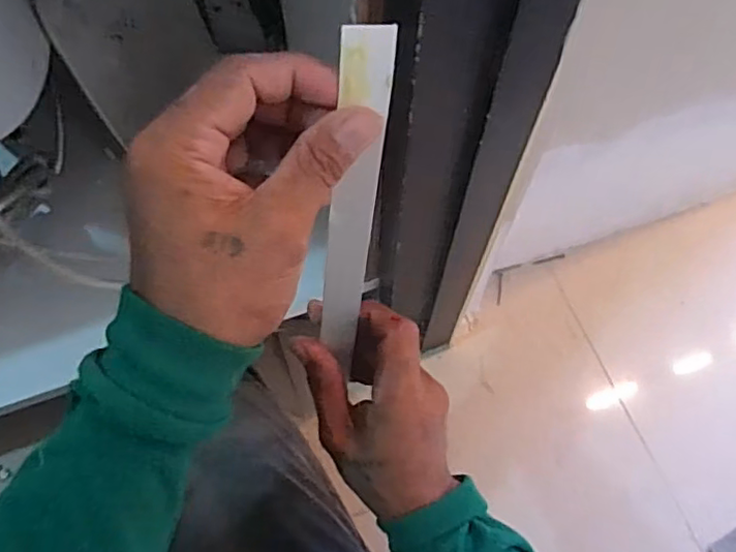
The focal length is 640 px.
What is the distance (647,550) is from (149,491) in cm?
71.5

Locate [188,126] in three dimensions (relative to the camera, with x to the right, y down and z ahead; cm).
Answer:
(-6.9, -5.8, 24.6)

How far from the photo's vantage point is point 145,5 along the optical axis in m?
0.68

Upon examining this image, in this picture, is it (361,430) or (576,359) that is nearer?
(361,430)

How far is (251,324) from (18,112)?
451 mm

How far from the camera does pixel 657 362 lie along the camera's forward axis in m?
0.87

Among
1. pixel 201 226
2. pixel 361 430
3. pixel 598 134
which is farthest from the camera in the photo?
pixel 598 134

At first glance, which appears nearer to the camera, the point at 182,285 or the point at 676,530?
the point at 182,285

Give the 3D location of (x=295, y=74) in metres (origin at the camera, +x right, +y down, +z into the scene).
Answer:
(-0.030, -0.082, 0.260)

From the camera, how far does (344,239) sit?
0.34 m

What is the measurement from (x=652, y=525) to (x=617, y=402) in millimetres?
153

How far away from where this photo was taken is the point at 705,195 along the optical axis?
35.91 inches

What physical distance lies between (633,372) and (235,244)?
75.8cm

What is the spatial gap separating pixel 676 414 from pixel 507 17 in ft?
2.27

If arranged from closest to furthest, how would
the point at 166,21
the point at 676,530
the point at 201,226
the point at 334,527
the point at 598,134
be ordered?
1. the point at 201,226
2. the point at 334,527
3. the point at 166,21
4. the point at 676,530
5. the point at 598,134

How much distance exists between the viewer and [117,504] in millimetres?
259

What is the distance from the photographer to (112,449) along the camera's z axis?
0.833 ft

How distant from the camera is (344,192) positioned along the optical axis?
31.3 centimetres

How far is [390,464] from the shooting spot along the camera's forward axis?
38.6 cm

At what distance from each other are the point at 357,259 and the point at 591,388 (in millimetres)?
600

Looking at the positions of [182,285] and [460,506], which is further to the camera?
[460,506]

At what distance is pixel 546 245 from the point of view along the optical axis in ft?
2.96

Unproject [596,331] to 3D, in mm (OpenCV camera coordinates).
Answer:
(324, 78, 899)
